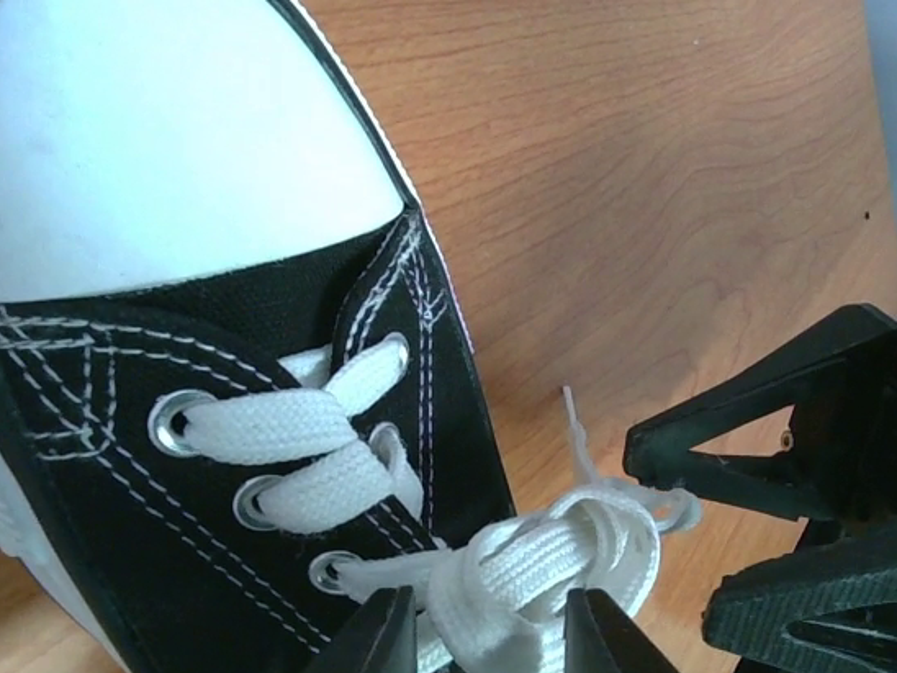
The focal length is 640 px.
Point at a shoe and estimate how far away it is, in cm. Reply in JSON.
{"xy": [229, 426], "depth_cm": 8.6}
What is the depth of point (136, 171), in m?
0.08
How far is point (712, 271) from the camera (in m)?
0.28
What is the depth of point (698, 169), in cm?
26.8
